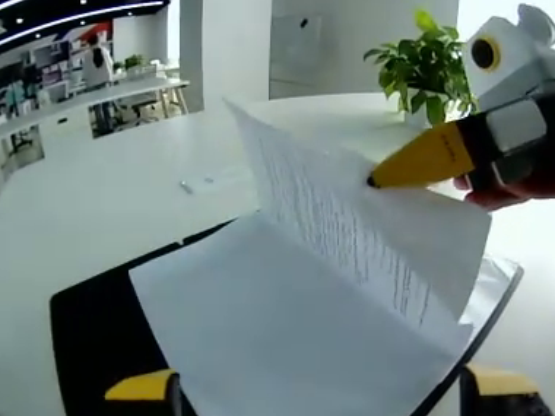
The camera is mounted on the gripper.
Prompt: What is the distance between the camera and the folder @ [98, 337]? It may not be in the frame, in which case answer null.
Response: Estimated at 24.0 cm.

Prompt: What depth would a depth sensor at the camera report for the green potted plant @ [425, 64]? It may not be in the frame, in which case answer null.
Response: 72.9 cm, roughly.

